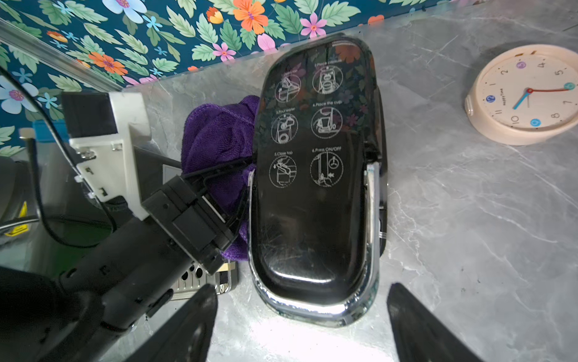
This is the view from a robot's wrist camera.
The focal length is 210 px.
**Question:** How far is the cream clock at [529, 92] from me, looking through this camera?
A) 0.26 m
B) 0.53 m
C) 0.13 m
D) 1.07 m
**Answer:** A

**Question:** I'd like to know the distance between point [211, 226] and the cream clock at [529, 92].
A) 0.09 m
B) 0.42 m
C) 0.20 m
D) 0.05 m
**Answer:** B

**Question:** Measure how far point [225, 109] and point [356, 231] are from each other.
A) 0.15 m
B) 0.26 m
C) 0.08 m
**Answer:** A

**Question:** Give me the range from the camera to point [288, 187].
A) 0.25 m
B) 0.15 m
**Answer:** B

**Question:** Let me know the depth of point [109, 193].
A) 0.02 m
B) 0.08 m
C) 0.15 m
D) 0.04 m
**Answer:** C

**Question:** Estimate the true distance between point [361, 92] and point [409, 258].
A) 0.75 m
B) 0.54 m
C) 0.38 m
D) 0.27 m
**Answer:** D

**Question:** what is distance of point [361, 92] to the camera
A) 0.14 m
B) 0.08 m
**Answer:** A

